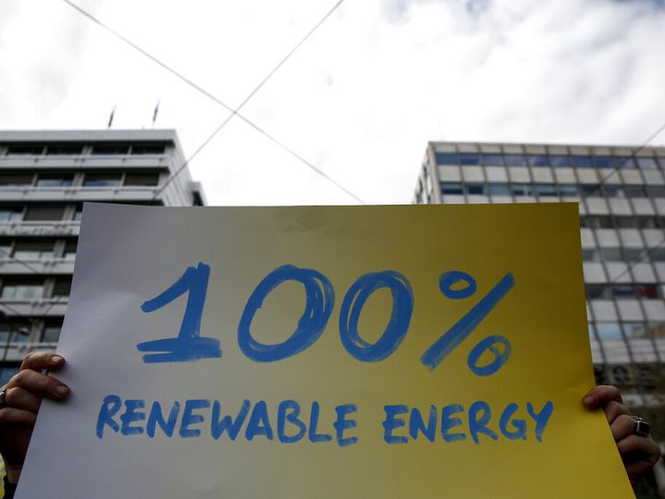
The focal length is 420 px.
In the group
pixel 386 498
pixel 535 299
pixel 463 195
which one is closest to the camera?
pixel 386 498

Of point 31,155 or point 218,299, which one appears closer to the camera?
point 218,299

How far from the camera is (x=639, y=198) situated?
2593 centimetres

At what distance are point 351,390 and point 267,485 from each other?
0.30 m

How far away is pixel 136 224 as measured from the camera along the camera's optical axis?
1241 mm

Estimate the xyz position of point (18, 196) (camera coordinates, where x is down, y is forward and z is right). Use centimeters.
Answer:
(-335, 2636, -2006)

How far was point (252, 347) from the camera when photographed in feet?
3.79

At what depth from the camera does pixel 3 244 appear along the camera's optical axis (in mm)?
25365

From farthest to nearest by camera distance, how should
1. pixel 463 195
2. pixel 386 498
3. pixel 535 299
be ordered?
pixel 463 195
pixel 535 299
pixel 386 498

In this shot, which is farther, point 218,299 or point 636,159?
point 636,159

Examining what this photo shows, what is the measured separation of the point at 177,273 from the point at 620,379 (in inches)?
1014

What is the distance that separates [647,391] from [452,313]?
82.5ft

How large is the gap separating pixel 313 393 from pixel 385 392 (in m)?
0.19

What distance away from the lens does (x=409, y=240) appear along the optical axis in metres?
1.25

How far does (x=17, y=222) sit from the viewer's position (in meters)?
25.4

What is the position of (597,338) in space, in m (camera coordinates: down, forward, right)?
(4.52, 21.84, 13.43)

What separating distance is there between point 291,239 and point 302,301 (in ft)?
0.61

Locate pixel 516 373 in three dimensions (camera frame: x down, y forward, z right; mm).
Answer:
(330, 1138, 489)

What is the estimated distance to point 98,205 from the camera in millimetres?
1232

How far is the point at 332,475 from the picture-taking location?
3.34 ft

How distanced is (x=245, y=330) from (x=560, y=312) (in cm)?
87

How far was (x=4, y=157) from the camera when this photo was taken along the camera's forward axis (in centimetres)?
2748

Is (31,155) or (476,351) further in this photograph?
(31,155)
